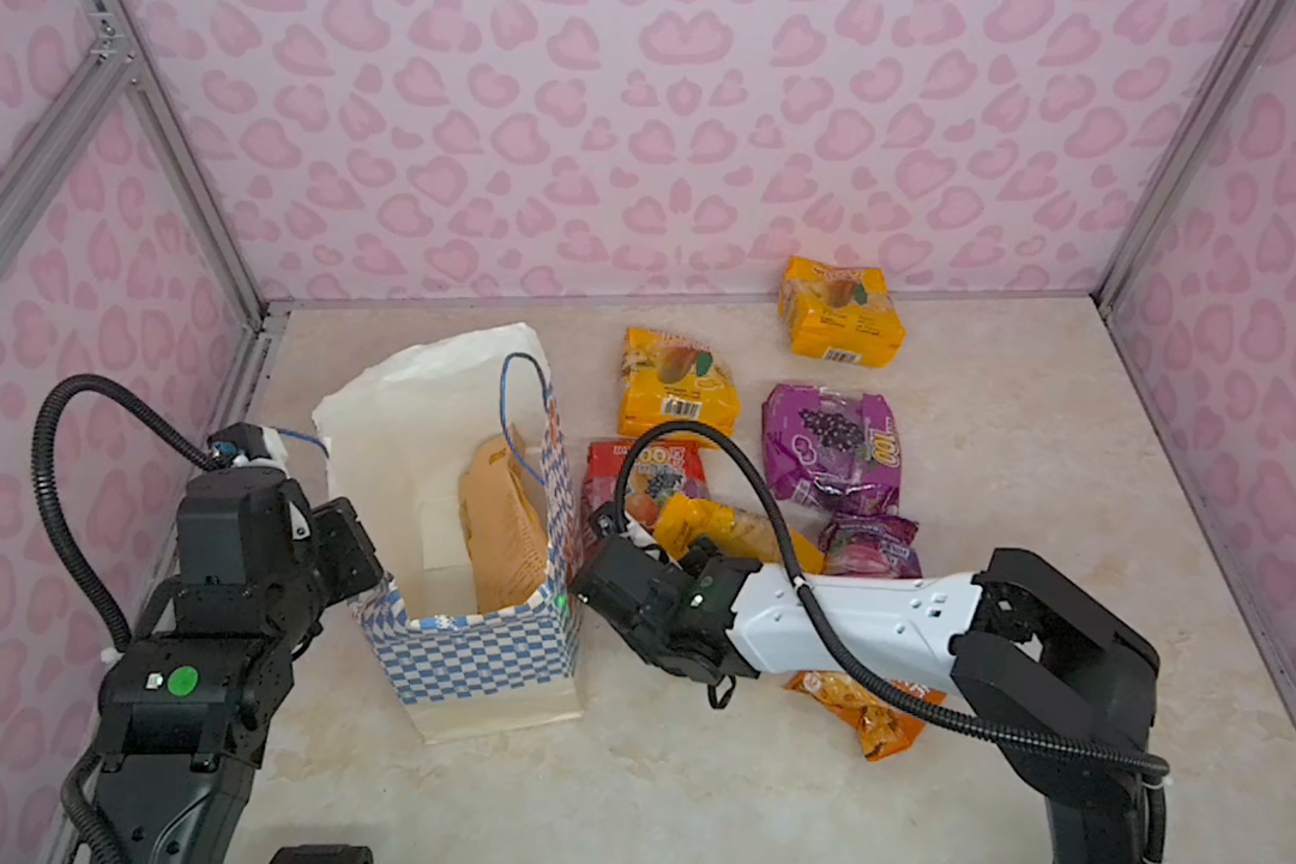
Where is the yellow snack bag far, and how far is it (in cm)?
(830, 310), 110.7 cm
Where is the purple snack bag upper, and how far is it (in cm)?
(832, 451), 99.9 cm
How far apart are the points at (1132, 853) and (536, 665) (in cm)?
44.5
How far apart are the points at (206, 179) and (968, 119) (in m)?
0.916
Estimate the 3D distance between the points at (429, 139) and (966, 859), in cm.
93.3
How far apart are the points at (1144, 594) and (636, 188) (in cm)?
73.8
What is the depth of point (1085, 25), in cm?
97.1
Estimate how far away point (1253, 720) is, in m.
0.876
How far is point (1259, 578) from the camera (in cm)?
100.7
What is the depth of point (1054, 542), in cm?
100.7
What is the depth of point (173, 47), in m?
0.970
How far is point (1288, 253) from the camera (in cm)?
95.4
